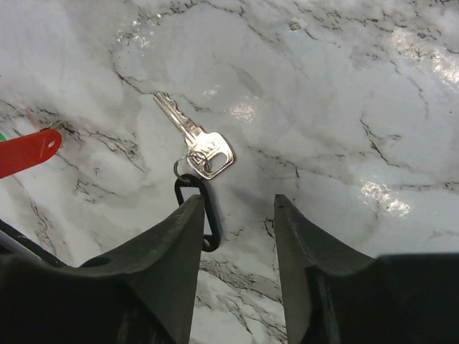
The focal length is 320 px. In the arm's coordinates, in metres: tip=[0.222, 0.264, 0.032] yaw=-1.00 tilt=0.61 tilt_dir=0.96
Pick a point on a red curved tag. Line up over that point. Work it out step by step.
Red curved tag: at (15, 155)
Going straight down, the gripper lands at: (249, 186)
Offset right in the picture ≈ -0.112 m
Offset up in the picture ≈ 0.020 m
Picture right, in the arm's axes = (cos(yaw), sin(yaw)) = (cos(-1.00), sin(-1.00)) = (0.540, -0.841)
Picture up, in the arm's axes = (-sin(yaw), cos(yaw)) = (0.841, 0.540)
Move = offset right · picture right + offset up · picture up = -0.112 · (0.540, -0.841) + 0.020 · (0.841, 0.540) = (-0.044, 0.105) m
Goal = tip + move = (0.222, 0.264) + (-0.044, 0.105) = (0.178, 0.369) m
Length of the move = √((-0.044)² + 0.105²) = 0.114 m
Already lined up (within 0.02 m)? 0.114 ≥ 0.02, so no
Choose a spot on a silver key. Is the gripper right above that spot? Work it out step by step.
Silver key: at (210, 146)
Going straight down, the gripper lands at: (249, 186)
Offset right in the picture ≈ -0.021 m
Offset up in the picture ≈ 0.022 m
Picture right, in the arm's axes = (cos(yaw), sin(yaw)) = (cos(-1.00), sin(-1.00)) = (0.540, -0.841)
Picture up, in the arm's axes = (-sin(yaw), cos(yaw)) = (0.841, 0.540)
Move = offset right · picture right + offset up · picture up = -0.021 · (0.540, -0.841) + 0.022 · (0.841, 0.540) = (0.007, 0.030) m
Goal = tip + move = (0.222, 0.264) + (0.007, 0.030) = (0.229, 0.294) m
Length of the move = √(0.007² + 0.030²) = 0.031 m
Lined up (within 0.02 m)? 0.031 ≥ 0.02, so no
